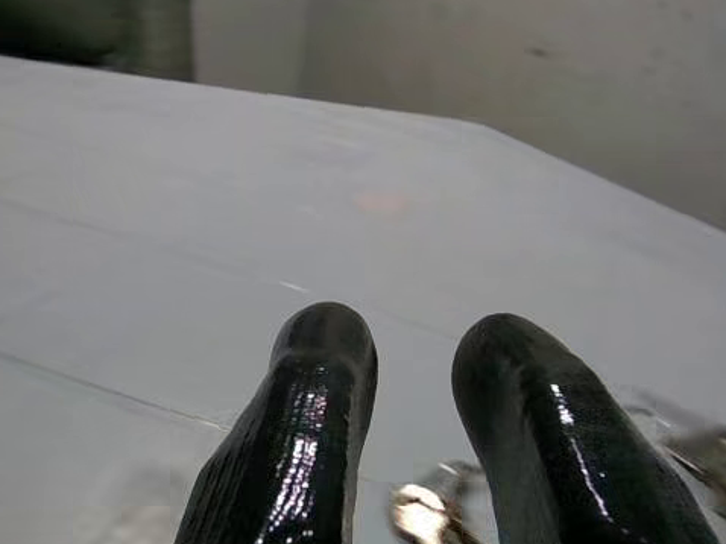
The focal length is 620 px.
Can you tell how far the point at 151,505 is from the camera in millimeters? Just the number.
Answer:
162
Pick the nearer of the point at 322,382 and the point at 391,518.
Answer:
point at 322,382
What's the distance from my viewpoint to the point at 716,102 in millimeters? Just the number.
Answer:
843
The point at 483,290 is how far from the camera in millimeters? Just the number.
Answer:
340
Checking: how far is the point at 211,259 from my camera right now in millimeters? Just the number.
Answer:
305
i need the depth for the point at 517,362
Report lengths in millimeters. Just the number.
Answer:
81
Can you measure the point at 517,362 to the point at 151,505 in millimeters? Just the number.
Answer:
122
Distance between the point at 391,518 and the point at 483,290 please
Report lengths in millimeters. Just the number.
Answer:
186
